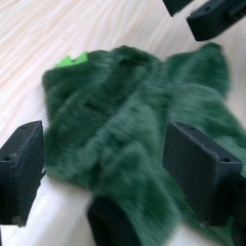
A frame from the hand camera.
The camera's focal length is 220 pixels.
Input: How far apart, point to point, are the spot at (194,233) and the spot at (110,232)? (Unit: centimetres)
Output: I'd say 7.2 cm.
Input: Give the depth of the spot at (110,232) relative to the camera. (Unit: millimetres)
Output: Looks like 123 mm.
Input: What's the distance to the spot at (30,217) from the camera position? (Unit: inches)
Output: Roughly 5.9 in.
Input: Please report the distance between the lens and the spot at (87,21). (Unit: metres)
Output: It's about 0.272 m away.
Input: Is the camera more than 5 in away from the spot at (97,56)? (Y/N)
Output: Y
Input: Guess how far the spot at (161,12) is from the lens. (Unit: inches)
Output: About 11.8 in.
